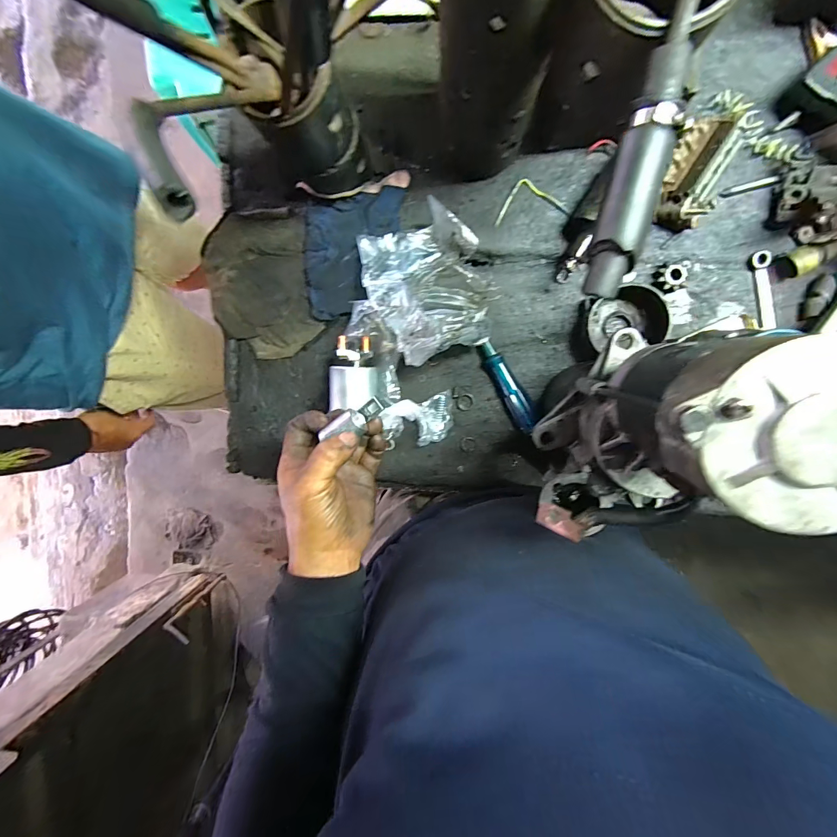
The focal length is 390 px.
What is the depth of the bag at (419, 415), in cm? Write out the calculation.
Endpoints: (383, 429), (452, 415)
Actual size ~ 8.5 cm
Size in the image = sqrt((452 - 383)**2 + (429 - 415)**2) = 70 px
Distance from the camera = focal length * actual size / size in the image = 390 * 8.5 / 70 = 47.4 cm
